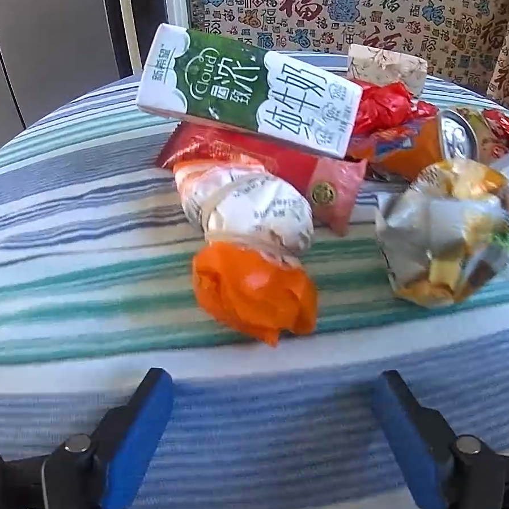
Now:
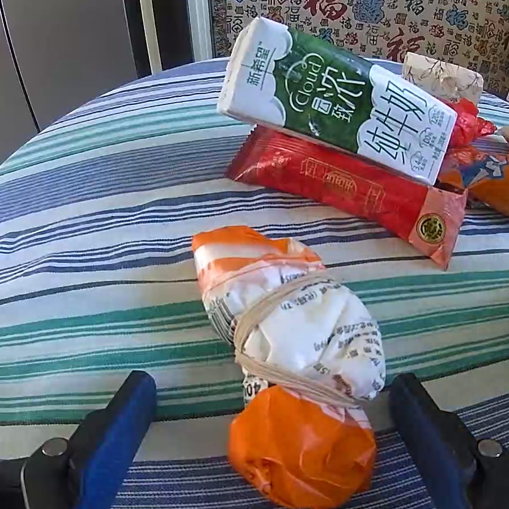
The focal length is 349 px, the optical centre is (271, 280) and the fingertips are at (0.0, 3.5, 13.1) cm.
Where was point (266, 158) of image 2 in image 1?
[183, 146]
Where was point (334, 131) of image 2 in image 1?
[234, 114]
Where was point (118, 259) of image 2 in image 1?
[57, 237]
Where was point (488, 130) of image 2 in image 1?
[427, 111]
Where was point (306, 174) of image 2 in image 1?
[214, 156]
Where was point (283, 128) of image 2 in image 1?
[187, 116]
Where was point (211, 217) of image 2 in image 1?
[134, 201]
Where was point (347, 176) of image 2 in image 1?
[248, 154]
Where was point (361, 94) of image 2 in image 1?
[256, 78]
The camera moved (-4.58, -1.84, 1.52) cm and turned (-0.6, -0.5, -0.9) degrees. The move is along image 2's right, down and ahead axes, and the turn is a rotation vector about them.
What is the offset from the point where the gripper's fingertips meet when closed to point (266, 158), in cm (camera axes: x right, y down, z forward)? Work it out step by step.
Same point in image 1: (183, 146)
Lens distortion: too large to triangulate
Estimated depth: about 17.6 cm
Right of the camera: about -0.3 cm
Down from the camera: about -6.4 cm
Offset = (right, down, depth) - fingertips = (-0.3, -6.4, 17.6) - (0.0, 3.5, 13.1) = (-0.3, -9.9, 4.5) cm
Would the fingertips close on that exact spot? no
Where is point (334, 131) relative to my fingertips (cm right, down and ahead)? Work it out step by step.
Same point in image 1: (234, 114)
Lens distortion: too large to triangulate
Estimated depth: about 14.7 cm
Right of the camera: about 2.9 cm
Down from the camera: about -6.8 cm
Offset = (right, down, depth) - fingertips = (2.9, -6.8, 14.7) - (0.0, 3.5, 13.1) = (2.9, -10.3, 1.6) cm
Would the fingertips close on that exact spot? no
